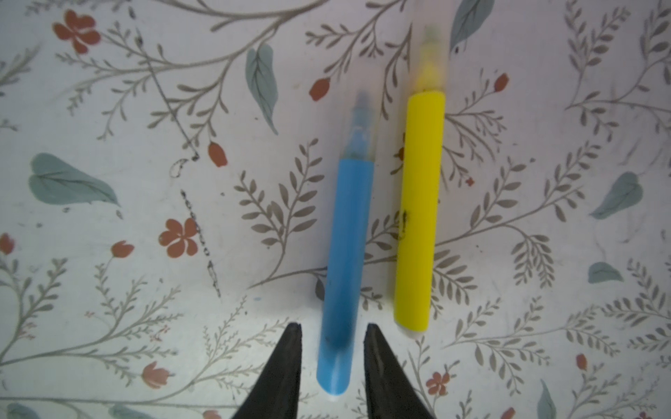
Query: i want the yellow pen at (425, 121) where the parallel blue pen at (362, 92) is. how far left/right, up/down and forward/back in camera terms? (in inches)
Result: left 1.0, then up 0.6, then forward 0.3
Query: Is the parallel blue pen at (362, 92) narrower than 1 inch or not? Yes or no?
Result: yes
